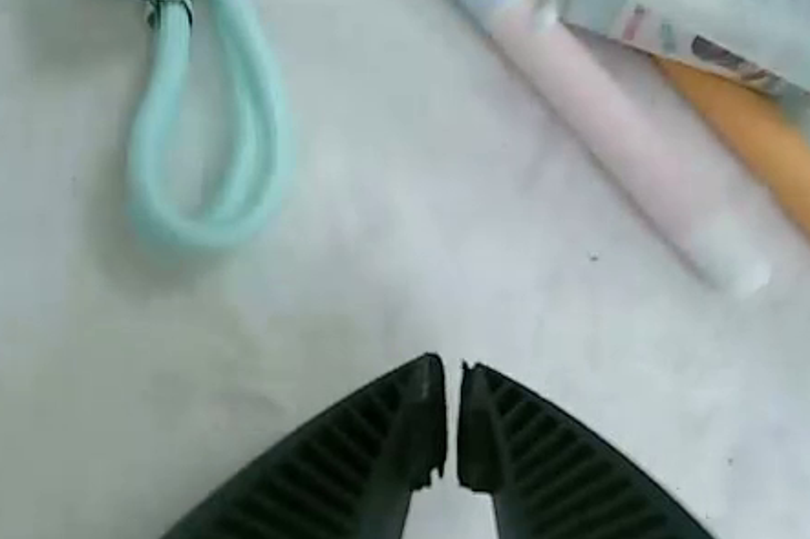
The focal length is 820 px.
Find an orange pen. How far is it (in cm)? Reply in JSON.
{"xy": [774, 167], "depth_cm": 15.9}
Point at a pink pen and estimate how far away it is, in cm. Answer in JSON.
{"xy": [609, 128], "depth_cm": 15.5}
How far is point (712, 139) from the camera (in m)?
0.16
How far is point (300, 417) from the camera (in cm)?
14.6
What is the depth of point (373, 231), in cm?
15.4
